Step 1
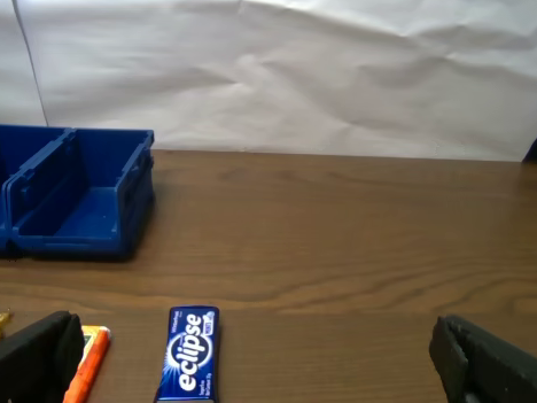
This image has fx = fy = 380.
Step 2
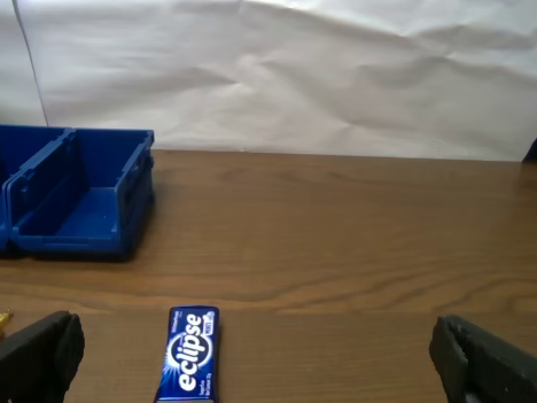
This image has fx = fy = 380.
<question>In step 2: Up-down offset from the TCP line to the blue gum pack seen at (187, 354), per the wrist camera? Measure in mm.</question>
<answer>Down 143 millimetres.</answer>
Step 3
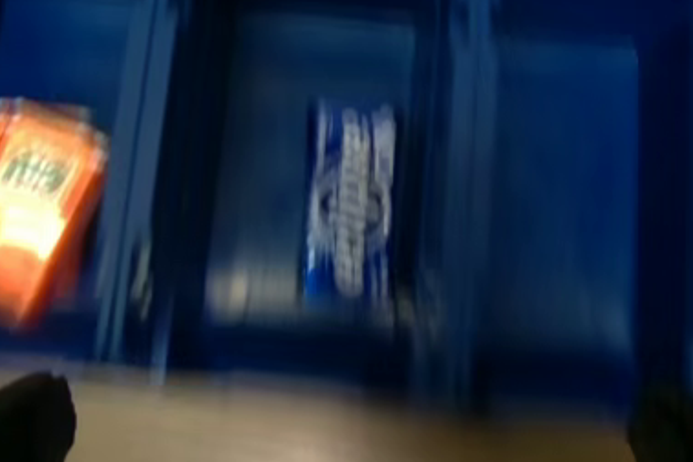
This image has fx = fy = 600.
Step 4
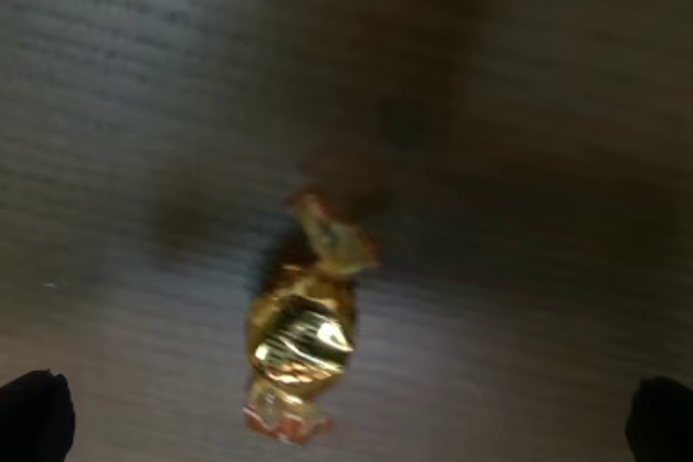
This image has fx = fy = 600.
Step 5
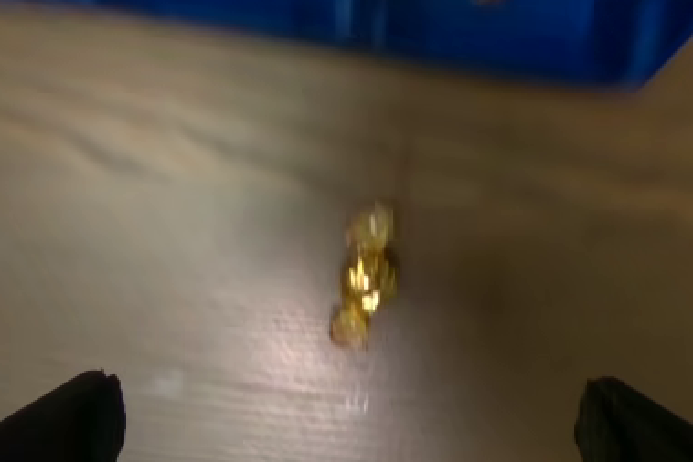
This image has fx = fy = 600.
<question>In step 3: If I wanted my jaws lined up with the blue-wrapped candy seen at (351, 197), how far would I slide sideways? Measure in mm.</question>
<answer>Left 4 millimetres.</answer>
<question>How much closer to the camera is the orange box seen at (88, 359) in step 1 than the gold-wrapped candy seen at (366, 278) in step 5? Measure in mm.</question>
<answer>160 millimetres.</answer>
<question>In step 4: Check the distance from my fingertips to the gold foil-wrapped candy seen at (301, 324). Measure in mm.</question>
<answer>About 17 millimetres.</answer>
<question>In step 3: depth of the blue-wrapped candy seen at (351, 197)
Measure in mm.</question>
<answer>About 225 millimetres.</answer>
